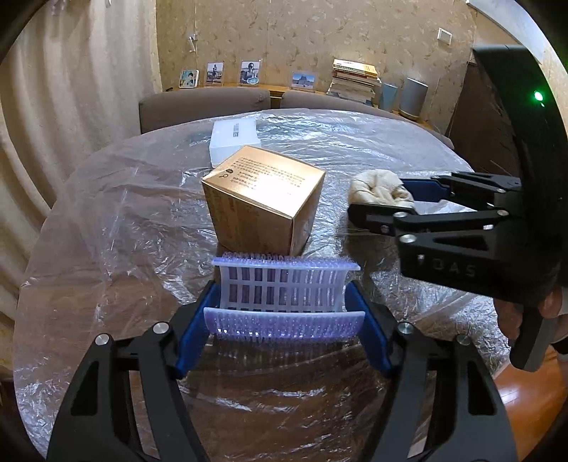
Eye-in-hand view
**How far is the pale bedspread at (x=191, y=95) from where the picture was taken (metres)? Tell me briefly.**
This photo doesn't show any pale bedspread.

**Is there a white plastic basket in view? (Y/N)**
Y

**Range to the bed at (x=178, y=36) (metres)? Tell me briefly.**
I can't tell, because I don't see any bed.

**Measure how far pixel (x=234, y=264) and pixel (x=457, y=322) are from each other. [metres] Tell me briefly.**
I get 0.161 m.

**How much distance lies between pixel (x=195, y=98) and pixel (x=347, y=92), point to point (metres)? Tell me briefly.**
Around 0.819 m, point to point.

